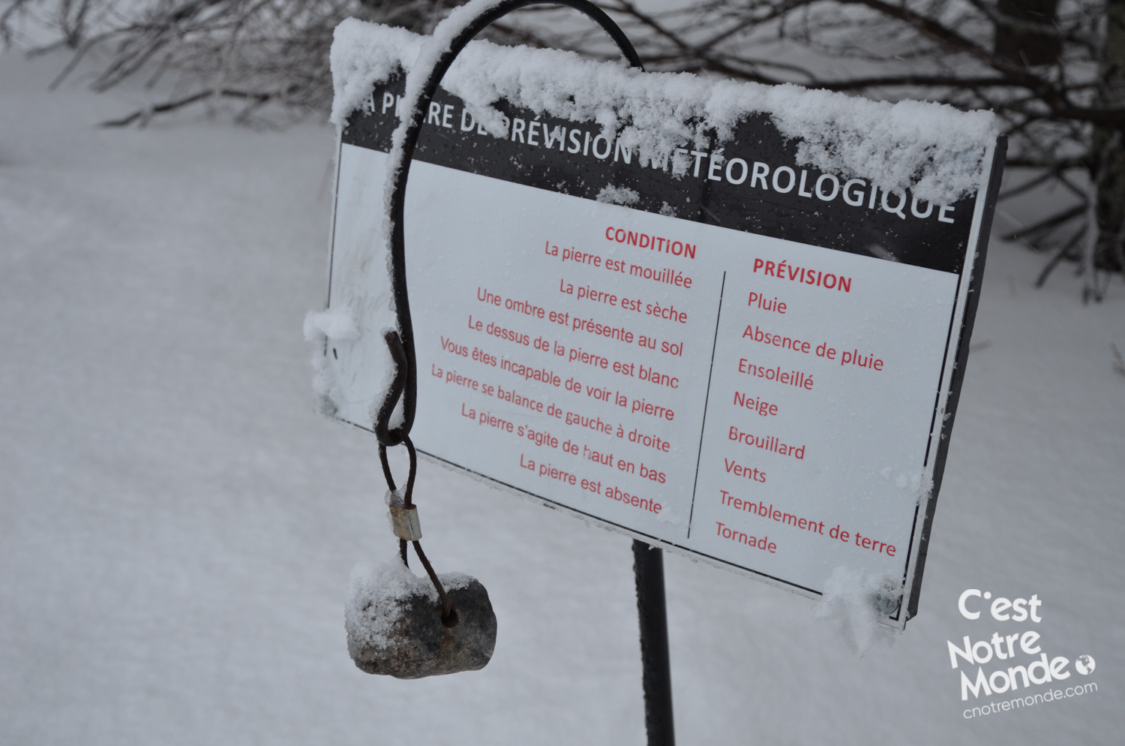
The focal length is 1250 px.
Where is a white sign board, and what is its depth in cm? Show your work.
Pixel: (670, 332)
Edges: (333, 231), (946, 422)
Apparent span = √((946 - 333)² + (422 - 231)²) = 642 px
Real span ≈ 49.8 cm
Distance = focal length · real span / apparent span = 1250 · 49.8 / 642 = 97.0 cm
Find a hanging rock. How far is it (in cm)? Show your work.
Pixel: (416, 622)
Edges: (344, 609), (495, 637)
Apparent span = √((495 - 344)² + (637 - 609)²) = 154 px
Real span ≈ 11.4 cm
Distance = focal length · real span / apparent span = 1250 · 11.4 / 154 = 92.5 cm
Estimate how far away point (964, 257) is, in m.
0.839
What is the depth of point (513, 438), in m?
1.068
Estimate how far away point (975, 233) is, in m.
0.830
